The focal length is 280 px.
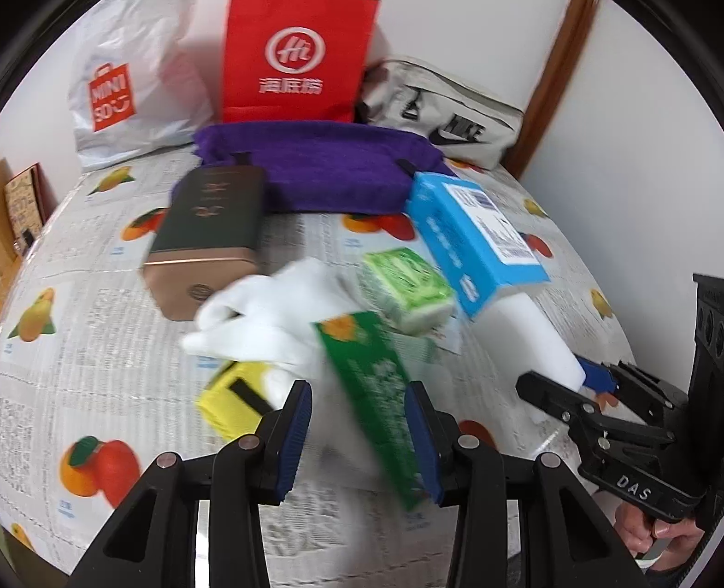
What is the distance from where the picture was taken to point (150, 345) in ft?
0.531

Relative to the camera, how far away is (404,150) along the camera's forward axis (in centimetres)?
42.5

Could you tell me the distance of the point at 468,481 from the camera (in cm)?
6.0

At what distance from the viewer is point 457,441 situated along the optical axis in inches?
2.94

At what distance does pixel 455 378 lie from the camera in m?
0.205

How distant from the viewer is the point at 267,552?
0.103 meters

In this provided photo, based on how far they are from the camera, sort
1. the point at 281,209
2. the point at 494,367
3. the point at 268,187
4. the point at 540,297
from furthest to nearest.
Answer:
the point at 540,297
the point at 281,209
the point at 268,187
the point at 494,367

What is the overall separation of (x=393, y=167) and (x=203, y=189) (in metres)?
0.291

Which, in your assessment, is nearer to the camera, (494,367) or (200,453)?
(200,453)

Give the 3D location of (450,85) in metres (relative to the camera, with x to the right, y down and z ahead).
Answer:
(0.163, -0.388, 0.401)

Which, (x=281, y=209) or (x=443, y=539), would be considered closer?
(x=443, y=539)

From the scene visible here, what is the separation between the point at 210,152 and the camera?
0.278 meters

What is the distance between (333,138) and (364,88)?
0.465 ft

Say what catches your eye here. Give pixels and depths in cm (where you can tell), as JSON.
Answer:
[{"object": "white Miniso bag", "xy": [127, 88]}, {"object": "yellow sponge", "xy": [233, 402], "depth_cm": 13.6}, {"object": "fruit-print cover", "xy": [86, 319]}, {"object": "white cloth", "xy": [270, 319], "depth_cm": 14.5}, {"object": "blue tissue pack", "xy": [473, 236], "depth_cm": 23.3}, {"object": "green tissue pack", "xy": [406, 284], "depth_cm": 21.4}]

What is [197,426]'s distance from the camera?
5.52 inches

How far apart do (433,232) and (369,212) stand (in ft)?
0.238

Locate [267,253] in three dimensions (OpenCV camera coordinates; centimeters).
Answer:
(-8.5, -3.7, 24.3)

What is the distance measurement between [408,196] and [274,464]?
298 millimetres
